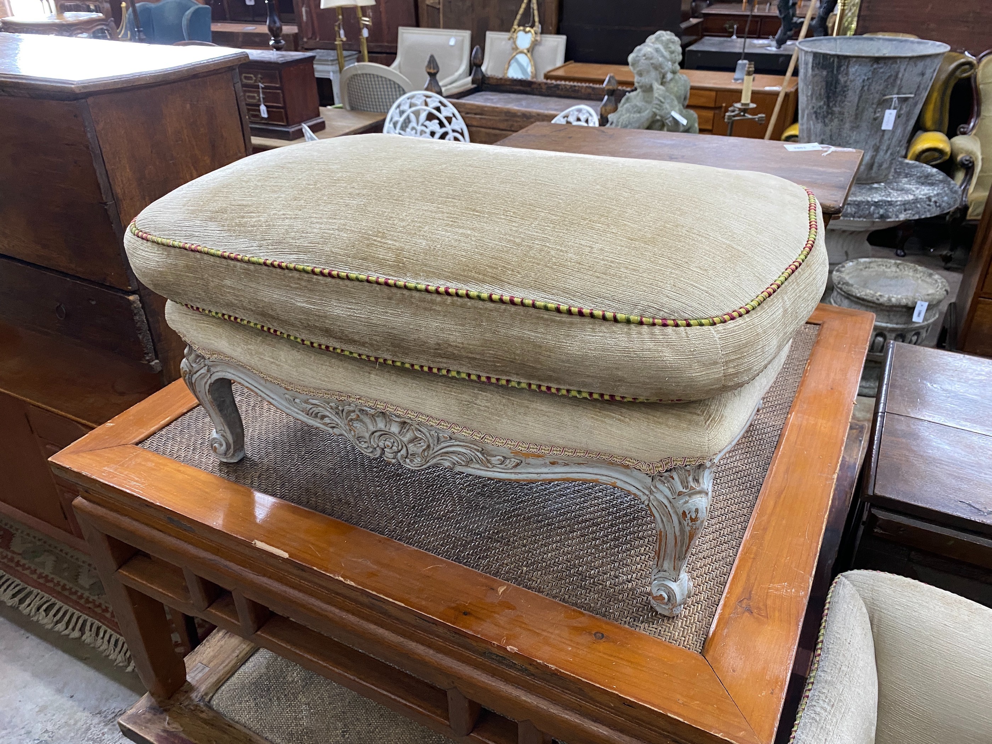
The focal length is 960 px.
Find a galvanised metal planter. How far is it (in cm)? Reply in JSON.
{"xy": [866, 95], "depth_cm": 255.8}
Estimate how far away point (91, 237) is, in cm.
182.0
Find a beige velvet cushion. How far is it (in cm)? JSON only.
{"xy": [497, 254], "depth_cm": 116.9}
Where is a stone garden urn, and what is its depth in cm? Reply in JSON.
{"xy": [889, 304], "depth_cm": 249.7}
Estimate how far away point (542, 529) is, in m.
1.410
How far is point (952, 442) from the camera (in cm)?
167.1
